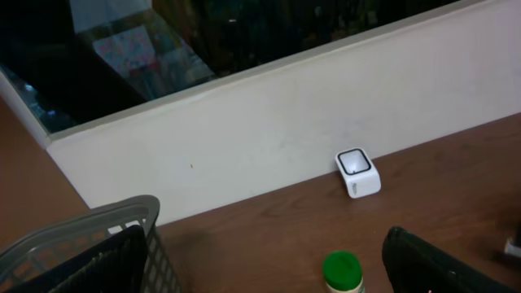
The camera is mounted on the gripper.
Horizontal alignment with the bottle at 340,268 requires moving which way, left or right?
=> right
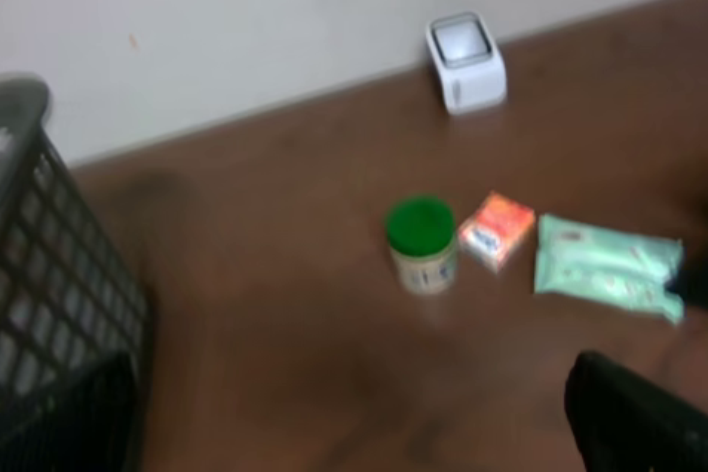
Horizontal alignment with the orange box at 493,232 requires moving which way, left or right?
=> right
